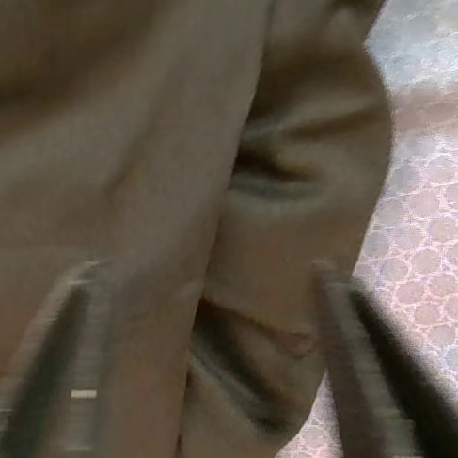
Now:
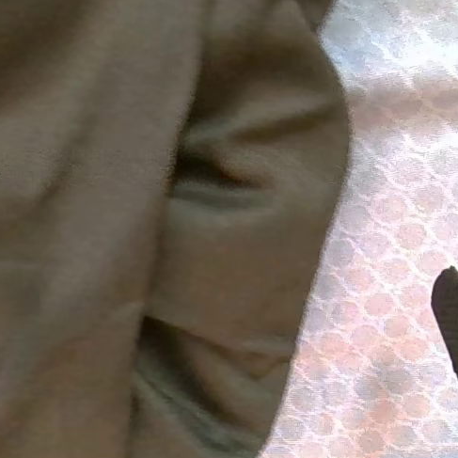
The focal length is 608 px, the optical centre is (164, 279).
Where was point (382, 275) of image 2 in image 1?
[414, 265]
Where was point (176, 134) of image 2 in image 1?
[238, 131]
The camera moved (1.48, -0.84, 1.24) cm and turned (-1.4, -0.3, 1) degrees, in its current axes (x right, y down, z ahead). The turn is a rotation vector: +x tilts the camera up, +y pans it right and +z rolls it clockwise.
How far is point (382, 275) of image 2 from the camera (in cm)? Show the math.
Same point in image 1: (414, 265)
Lens distortion: small
Corrected for the turn = (414, 265) rotated by (1.4, 0.3, -1) degrees = (418, 246)
Parallax in x = 418 - 382 = 36 px
Pixels from centre = 418 - 164 = 254 px
Depth = (focal length * move right - pixels from centre * move ahead) / parallax = (608 * 1.48 - 254 * 1.24) / 36 = (899.84 - 314.96) / 36 = 584.88 / 36 = 16.2 cm
